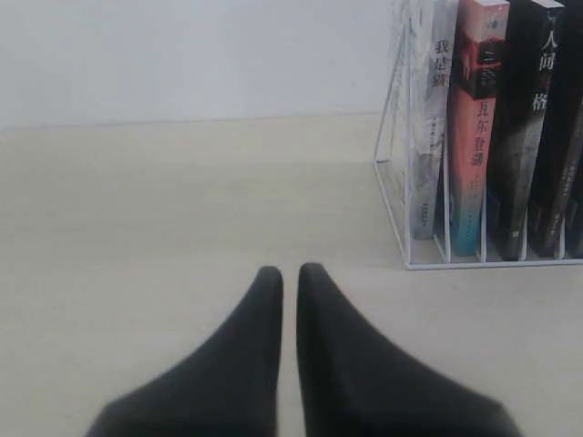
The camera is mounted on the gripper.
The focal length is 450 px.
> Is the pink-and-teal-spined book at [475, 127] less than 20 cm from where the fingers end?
No.
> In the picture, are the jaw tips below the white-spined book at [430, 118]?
Yes.
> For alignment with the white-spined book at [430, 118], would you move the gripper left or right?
Right for the white-spined book at [430, 118].
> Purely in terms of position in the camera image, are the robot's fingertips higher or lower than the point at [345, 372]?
The robot's fingertips are higher in the camera image.
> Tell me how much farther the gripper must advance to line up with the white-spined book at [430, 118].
The white-spined book at [430, 118] is 25.5 cm ahead.
